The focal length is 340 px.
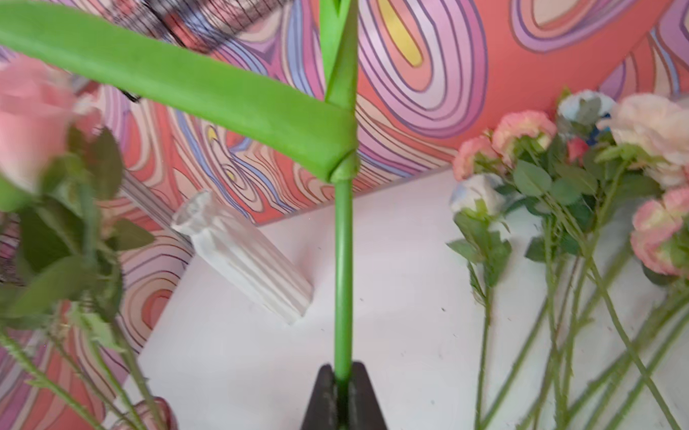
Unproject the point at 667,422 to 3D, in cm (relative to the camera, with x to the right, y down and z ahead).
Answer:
(25.7, 15.3, 29.0)

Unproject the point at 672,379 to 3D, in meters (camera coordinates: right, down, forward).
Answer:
(0.275, 0.127, 0.302)

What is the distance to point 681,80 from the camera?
47.0 cm

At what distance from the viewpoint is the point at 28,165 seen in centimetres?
14.6

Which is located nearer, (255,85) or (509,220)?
(255,85)

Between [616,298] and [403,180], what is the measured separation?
14.97 inches

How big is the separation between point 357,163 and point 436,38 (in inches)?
19.49

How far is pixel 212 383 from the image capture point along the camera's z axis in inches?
23.16

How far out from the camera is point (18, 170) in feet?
0.473

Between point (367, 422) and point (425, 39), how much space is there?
53.0 cm

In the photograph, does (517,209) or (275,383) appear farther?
(275,383)

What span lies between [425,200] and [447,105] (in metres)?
0.154

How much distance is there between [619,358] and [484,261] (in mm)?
149

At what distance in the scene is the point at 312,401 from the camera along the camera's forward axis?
0.081 metres

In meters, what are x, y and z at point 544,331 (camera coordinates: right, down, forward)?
(0.210, 0.113, 0.374)

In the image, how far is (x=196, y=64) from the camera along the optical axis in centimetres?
8.1

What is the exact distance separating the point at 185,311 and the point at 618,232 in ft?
2.564

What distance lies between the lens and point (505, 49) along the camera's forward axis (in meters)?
0.487

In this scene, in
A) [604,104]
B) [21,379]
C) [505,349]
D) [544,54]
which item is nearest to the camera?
[505,349]

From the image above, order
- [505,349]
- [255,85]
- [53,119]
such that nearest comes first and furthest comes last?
1. [255,85]
2. [53,119]
3. [505,349]

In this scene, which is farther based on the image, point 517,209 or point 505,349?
point 517,209

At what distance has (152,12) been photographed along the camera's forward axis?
50.1cm

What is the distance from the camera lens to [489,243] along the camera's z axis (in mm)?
458
